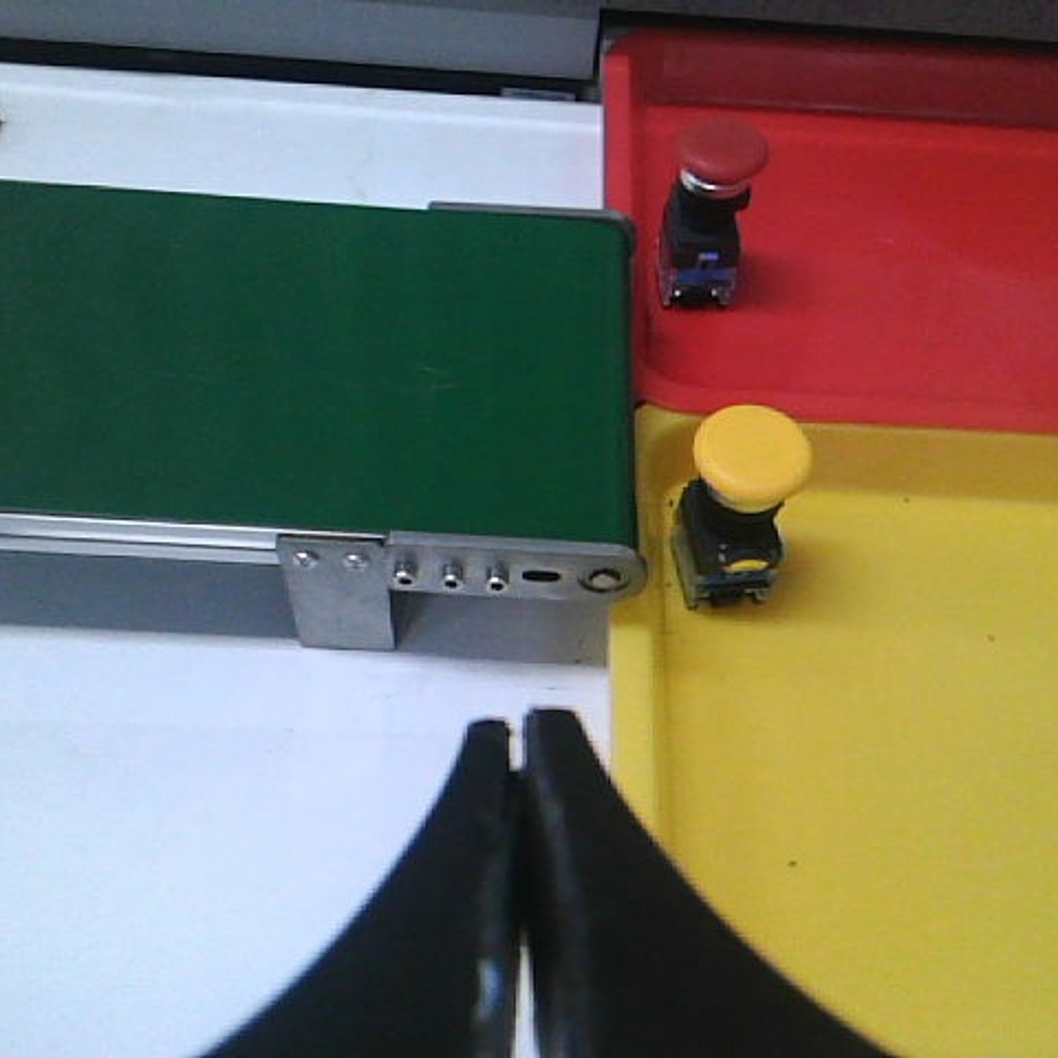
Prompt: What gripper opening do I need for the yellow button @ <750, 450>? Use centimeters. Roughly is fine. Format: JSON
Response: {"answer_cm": 4}

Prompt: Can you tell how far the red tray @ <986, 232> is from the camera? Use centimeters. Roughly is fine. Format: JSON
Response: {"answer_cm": 52}

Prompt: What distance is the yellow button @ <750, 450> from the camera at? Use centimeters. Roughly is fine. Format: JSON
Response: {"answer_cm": 34}

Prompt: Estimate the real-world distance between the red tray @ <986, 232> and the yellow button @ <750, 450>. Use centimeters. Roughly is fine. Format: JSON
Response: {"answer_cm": 26}

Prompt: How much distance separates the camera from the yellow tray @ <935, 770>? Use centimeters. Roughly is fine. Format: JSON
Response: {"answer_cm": 36}

